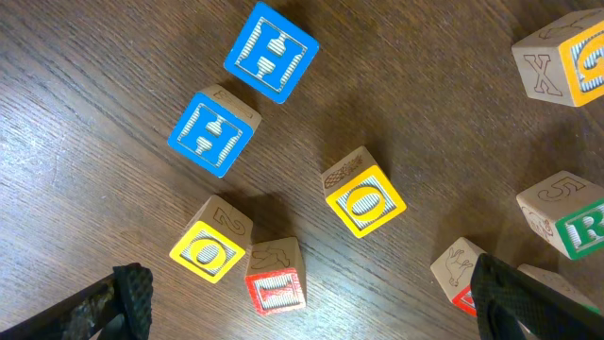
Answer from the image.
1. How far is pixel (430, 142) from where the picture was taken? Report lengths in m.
About 0.171 metres.
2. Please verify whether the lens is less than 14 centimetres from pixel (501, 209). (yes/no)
No.
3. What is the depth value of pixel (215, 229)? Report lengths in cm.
About 15.8 centimetres.
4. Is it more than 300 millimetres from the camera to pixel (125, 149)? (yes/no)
No.
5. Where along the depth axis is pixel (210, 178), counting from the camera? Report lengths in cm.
About 17.8 centimetres.
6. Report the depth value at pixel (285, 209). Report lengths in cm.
About 18.7 centimetres.
